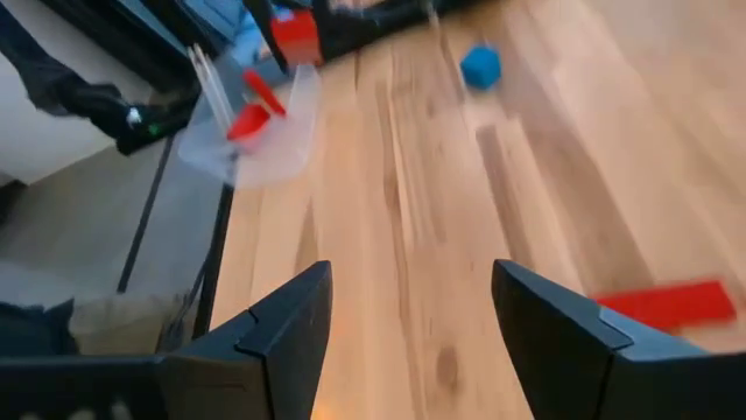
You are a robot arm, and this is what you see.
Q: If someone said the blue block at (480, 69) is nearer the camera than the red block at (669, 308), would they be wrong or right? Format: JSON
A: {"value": "wrong"}
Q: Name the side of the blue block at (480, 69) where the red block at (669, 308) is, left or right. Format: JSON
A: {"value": "right"}
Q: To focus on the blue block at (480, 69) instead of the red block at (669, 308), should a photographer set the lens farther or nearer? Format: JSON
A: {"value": "farther"}
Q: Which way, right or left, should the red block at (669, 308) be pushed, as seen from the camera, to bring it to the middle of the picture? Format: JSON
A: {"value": "left"}
